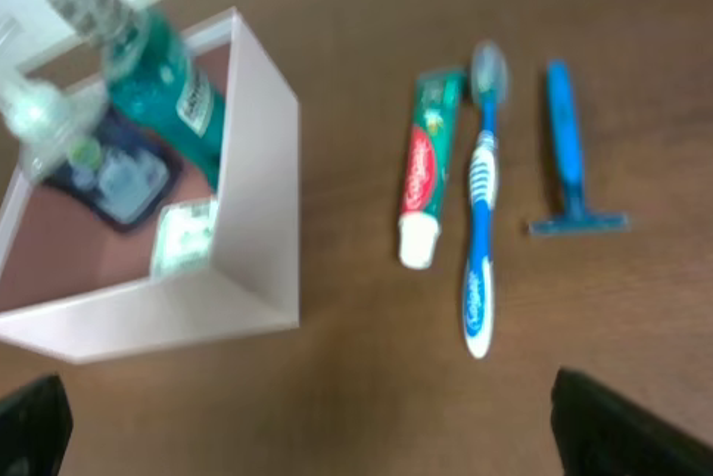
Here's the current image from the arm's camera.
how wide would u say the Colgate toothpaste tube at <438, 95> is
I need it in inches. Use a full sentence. The real-world width of the Colgate toothpaste tube at <438, 95> is close to 0.9 in.
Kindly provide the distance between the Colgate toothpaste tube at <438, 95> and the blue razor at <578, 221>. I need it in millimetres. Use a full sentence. In the real scene, the Colgate toothpaste tube at <438, 95> and the blue razor at <578, 221> are separated by 122 mm, point to point.
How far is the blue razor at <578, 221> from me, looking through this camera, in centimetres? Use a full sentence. The distance from the camera to the blue razor at <578, 221> is 24.1 cm.
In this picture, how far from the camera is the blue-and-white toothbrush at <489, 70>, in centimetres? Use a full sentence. From the lens, the blue-and-white toothbrush at <489, 70> is about 29.3 cm away.
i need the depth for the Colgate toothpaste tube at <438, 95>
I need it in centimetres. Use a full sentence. Relative to the camera, the Colgate toothpaste tube at <438, 95> sits at a depth of 31.3 cm.
